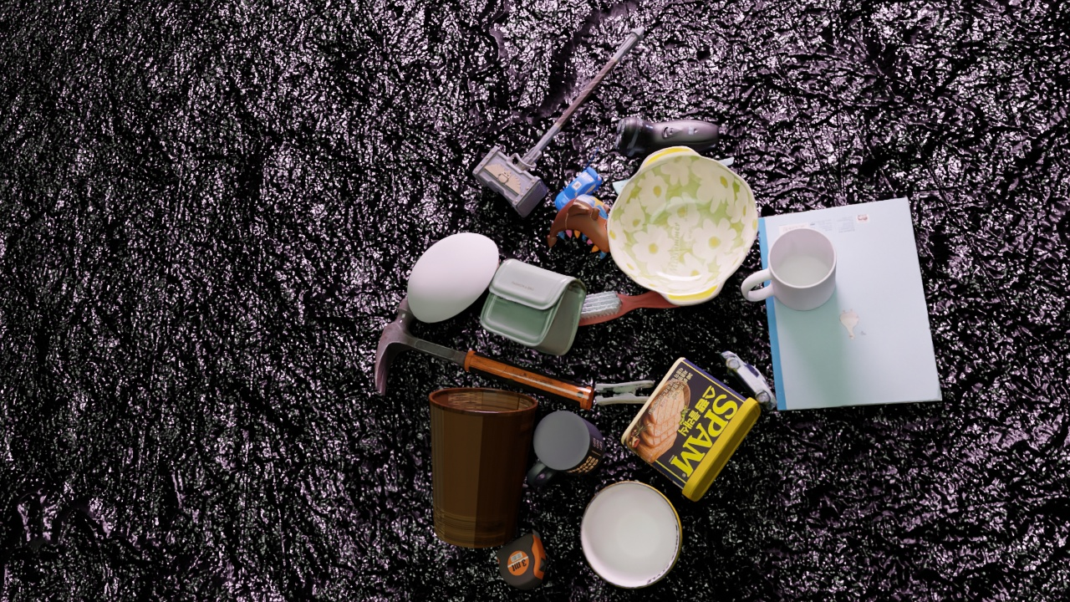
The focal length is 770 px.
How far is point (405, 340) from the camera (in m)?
1.016
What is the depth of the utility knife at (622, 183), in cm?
105.0
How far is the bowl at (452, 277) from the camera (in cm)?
105.3
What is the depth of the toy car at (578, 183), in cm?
106.4
